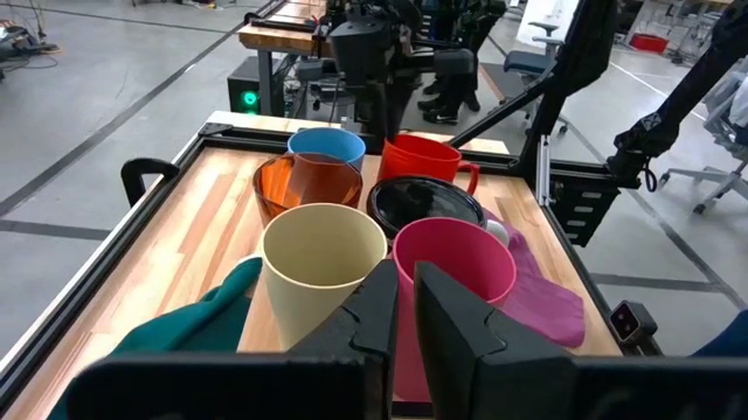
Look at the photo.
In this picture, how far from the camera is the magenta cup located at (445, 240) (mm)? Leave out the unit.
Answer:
260
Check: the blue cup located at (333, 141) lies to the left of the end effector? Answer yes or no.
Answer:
yes
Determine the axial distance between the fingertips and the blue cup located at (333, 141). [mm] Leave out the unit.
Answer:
307
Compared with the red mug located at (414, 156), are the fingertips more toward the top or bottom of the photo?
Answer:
bottom
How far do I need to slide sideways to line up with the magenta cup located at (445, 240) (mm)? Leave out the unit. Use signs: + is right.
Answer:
37
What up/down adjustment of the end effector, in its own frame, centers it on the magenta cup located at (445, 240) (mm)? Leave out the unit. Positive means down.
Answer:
51
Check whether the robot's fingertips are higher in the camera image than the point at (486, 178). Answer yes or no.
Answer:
no
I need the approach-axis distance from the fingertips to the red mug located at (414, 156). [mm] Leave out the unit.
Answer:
280
